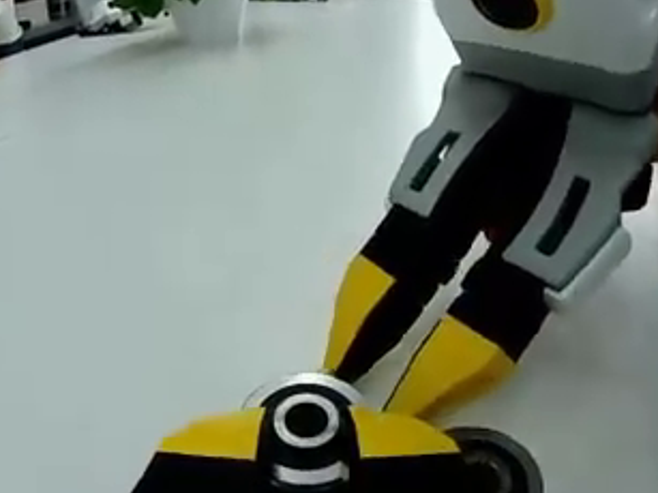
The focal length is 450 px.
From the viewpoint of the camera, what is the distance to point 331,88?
0.47 m

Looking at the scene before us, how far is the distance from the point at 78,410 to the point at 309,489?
9.2cm

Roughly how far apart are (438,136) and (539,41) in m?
0.06

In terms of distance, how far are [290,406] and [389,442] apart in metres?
0.05

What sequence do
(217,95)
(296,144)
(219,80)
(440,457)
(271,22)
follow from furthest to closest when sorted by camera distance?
(271,22) > (219,80) > (217,95) > (296,144) > (440,457)

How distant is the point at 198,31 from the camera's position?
2.263 feet

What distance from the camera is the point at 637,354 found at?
165 mm

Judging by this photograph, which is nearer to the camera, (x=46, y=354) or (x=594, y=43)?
(x=594, y=43)

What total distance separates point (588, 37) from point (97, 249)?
0.24m

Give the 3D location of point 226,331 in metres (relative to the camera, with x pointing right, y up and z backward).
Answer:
(-0.042, -0.035, -0.182)

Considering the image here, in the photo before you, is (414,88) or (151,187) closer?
(151,187)

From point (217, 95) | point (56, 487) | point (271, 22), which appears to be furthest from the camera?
point (271, 22)

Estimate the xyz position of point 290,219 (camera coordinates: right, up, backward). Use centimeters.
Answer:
(-2.2, 1.5, -25.1)

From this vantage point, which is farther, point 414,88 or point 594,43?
point 414,88

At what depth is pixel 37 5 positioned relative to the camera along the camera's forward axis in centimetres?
186.0

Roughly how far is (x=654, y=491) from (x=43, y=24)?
276.7 centimetres

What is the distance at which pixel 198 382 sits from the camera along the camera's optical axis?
0.524 ft

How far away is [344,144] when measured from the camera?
1.118 ft

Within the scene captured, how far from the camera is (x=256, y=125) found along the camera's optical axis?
372mm

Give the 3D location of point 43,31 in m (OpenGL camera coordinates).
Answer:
(-1.425, 1.037, -1.733)

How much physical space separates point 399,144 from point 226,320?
8.42 inches

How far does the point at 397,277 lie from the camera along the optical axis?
0.485 ft

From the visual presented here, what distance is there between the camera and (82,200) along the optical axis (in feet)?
0.88
